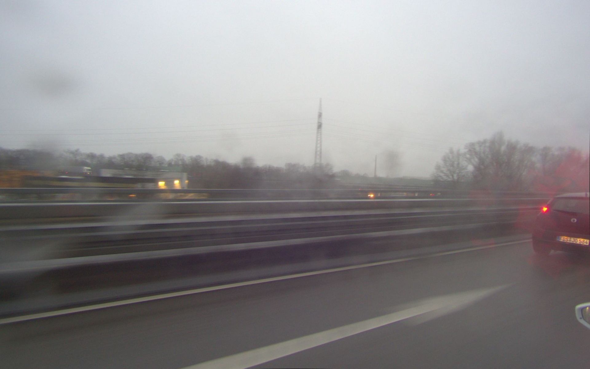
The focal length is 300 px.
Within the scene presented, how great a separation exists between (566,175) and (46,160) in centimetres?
5173

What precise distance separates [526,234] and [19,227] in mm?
8689

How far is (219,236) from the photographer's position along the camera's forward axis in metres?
5.37

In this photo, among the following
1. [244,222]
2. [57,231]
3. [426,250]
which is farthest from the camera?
[426,250]

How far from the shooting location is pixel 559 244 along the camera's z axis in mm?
5413

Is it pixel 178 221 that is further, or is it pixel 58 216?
pixel 178 221

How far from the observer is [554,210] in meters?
5.62

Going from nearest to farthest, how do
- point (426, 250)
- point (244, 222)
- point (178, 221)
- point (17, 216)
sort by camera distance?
point (17, 216)
point (178, 221)
point (244, 222)
point (426, 250)

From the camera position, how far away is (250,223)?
238 inches

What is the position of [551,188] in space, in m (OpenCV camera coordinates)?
(4.78, 0.02, 5.69)

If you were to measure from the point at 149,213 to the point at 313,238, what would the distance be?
3686 millimetres

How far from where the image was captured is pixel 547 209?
18.6 ft

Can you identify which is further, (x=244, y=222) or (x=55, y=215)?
(x=244, y=222)

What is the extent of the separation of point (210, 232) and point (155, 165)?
3658 cm

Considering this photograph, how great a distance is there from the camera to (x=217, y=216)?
606 centimetres

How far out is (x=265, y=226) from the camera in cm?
586

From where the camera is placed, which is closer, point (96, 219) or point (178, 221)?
point (96, 219)

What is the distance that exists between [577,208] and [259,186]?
12.8m

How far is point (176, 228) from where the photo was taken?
5316 mm

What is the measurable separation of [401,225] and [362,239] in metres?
1.19

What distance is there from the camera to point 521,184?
19.6 ft

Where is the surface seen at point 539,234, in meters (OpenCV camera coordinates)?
(4.61, 0.86, 5.76)

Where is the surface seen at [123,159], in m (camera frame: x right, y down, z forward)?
(-22.47, -3.39, 38.99)
